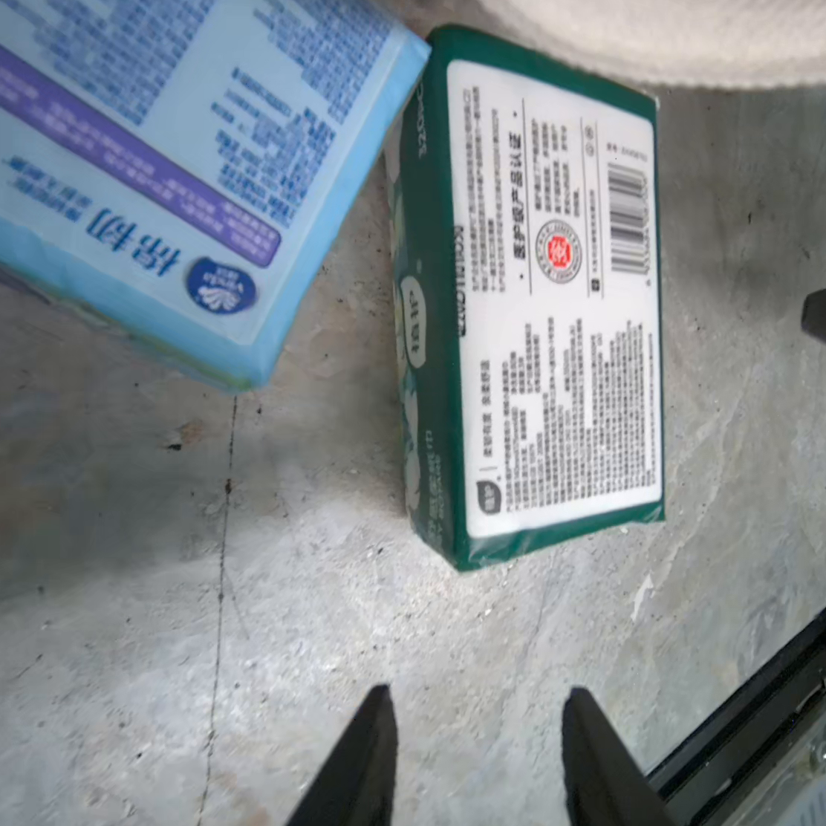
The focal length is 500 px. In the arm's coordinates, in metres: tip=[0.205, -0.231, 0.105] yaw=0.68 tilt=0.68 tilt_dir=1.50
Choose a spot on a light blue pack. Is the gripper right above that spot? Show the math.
Light blue pack: pixel (128, 126)
Going straight down, the gripper lands at: (349, 570)
Error right in the image ≈ -0.060 m
Error up in the image ≈ 0.106 m
Image right, in the arm's axes = (cos(yaw), sin(yaw)) = (cos(0.68), sin(0.68)) = (0.778, 0.629)
Image up, in the arm's axes = (-sin(yaw), cos(yaw)) = (-0.629, 0.778)
Move = error right × image right + error up × image up = -0.060 × (0.778, 0.629) + 0.106 × (-0.629, 0.778) = (-0.113, 0.045) m
Target = tip + move = (0.205, -0.231) + (-0.113, 0.045) = (0.092, -0.186) m
Length of the move = √((-0.113)² + 0.045²) = 0.122 m
Lined up (within 0.02 m)? 0.122 ≥ 0.02, so no
